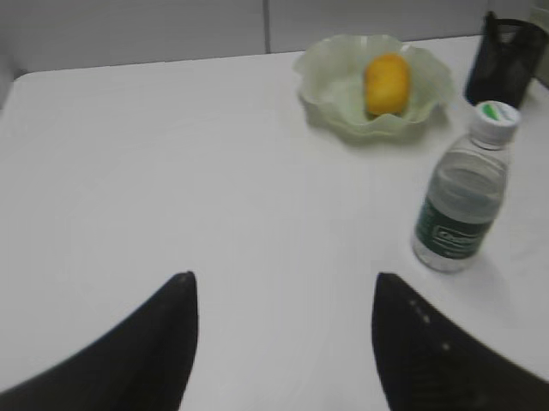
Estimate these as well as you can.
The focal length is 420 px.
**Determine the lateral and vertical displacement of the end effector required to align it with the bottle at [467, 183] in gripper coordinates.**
Right by 0.148 m; down by 0.039 m.

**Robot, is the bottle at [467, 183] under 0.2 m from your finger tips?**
No.

